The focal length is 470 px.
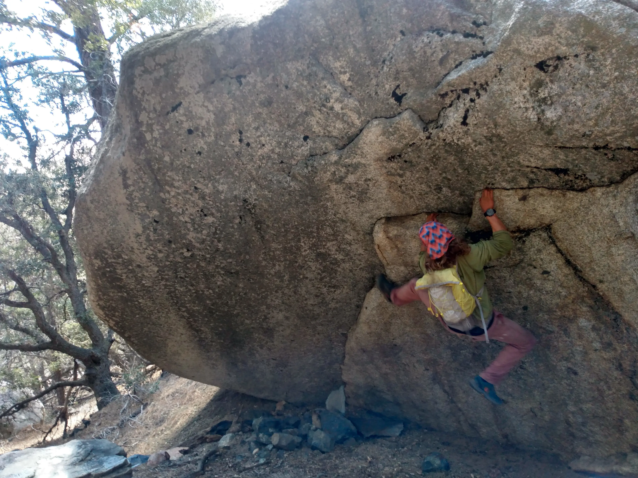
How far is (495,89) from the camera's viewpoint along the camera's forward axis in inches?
97.1

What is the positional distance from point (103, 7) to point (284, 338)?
5.55 metres

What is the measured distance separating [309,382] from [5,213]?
4.94 m

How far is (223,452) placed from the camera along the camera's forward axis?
4.19 metres

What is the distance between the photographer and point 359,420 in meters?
4.32

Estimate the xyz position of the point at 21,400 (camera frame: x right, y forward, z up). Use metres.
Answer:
(-5.03, 7.95, -2.74)

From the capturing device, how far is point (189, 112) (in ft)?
10.1

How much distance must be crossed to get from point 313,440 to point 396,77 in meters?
3.02

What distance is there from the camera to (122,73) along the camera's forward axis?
10.5 ft

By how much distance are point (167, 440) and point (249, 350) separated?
171 centimetres

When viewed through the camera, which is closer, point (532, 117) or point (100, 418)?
point (532, 117)

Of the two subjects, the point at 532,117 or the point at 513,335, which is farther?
the point at 513,335

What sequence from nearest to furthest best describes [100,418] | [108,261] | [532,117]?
[532,117] < [108,261] < [100,418]

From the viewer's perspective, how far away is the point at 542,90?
240 centimetres

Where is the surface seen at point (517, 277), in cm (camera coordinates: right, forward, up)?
(130, 307, -25)

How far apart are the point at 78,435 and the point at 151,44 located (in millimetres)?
5405

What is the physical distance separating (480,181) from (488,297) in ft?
2.53

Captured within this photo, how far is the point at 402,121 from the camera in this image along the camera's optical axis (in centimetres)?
270

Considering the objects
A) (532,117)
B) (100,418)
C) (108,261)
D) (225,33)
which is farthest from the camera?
(100,418)

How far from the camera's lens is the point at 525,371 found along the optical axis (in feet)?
10.9

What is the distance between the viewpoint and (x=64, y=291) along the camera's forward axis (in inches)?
283

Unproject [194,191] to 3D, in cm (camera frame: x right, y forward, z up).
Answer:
(-88, 330, 33)

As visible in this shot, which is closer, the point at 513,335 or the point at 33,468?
the point at 513,335
